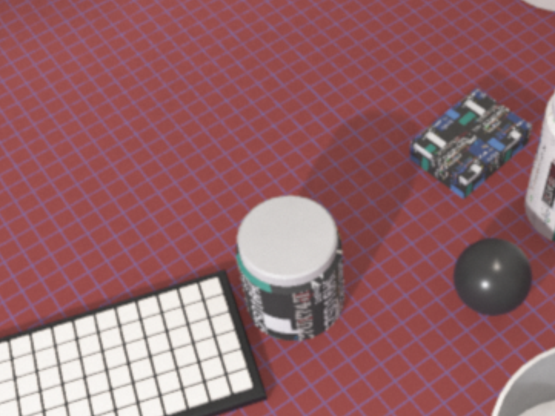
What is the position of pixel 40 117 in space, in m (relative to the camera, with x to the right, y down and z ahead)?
(-0.249, -0.095, 0.990)

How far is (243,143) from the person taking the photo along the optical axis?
947mm

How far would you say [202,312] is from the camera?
2.686 feet

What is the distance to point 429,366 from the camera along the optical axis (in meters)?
0.790

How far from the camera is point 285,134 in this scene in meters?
0.950

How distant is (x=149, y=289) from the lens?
85.7 cm

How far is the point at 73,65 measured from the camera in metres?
1.031

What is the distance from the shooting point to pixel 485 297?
30.30 inches

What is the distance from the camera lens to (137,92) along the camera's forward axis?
99.9 centimetres

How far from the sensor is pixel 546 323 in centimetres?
80.4
